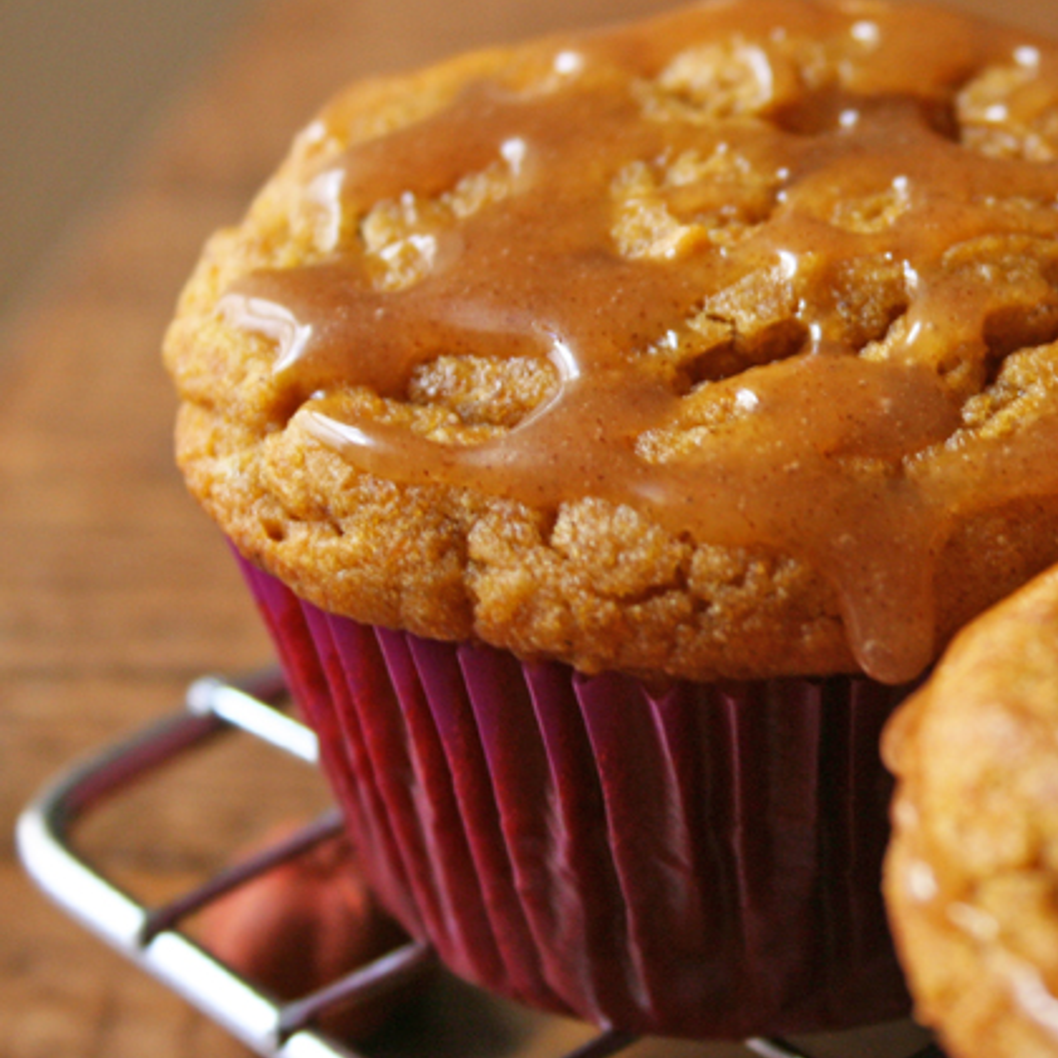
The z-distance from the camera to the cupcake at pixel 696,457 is 0.189 m.
